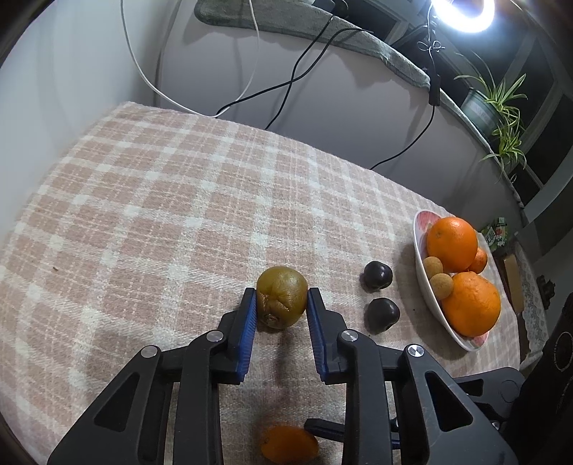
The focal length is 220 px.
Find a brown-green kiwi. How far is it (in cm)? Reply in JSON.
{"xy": [282, 301], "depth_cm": 10.8}
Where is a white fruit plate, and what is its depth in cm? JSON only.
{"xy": [423, 285], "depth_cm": 16.1}
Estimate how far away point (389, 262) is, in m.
0.197
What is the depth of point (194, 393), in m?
0.049
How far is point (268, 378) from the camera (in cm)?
10.4
